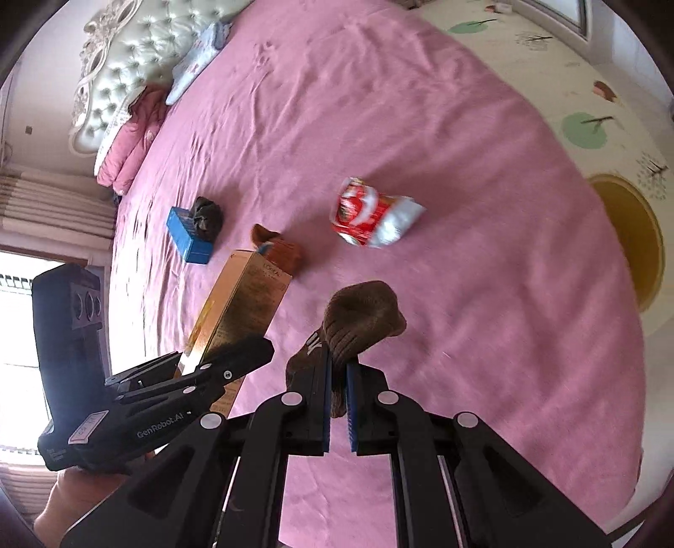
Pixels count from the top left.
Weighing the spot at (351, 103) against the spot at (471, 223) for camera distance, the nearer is the spot at (471, 223).
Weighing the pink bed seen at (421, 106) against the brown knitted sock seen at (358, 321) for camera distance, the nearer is the brown knitted sock.
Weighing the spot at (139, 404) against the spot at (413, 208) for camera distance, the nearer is the spot at (139, 404).
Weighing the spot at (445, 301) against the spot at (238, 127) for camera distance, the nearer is the spot at (445, 301).
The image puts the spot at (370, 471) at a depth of 213 mm.
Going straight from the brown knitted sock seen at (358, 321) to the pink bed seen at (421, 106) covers 264 mm.
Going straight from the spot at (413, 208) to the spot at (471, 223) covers 55 mm.
